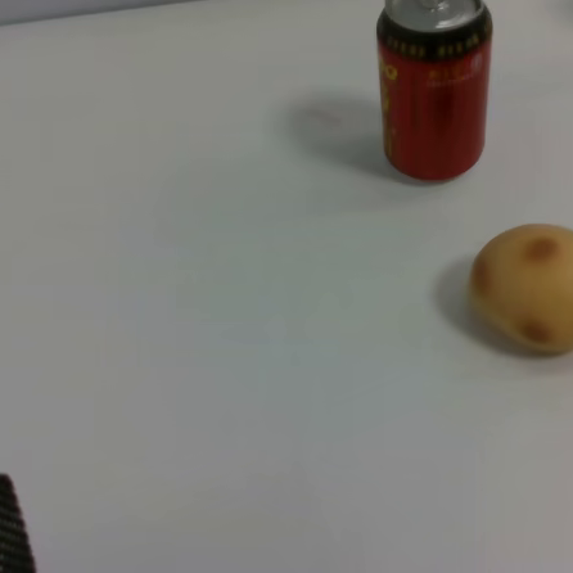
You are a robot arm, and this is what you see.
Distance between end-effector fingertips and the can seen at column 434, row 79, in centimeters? 33.3
